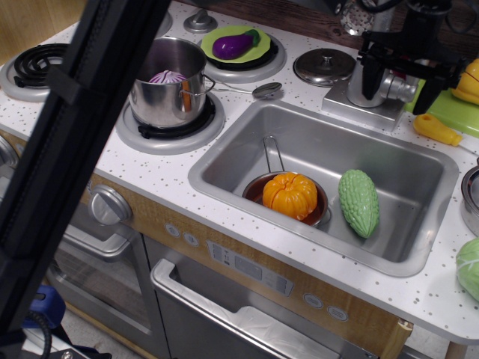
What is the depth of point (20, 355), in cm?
26.1
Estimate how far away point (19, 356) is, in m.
0.26
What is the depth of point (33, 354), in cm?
26.1
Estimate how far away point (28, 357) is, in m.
0.26
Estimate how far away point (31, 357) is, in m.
0.26
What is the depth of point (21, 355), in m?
0.26
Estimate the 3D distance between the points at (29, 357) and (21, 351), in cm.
0.7
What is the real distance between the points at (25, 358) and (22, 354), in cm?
0.4
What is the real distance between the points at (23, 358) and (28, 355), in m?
0.003
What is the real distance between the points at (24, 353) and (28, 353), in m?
0.003
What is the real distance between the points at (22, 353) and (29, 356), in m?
0.005
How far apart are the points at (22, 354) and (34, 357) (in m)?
0.008
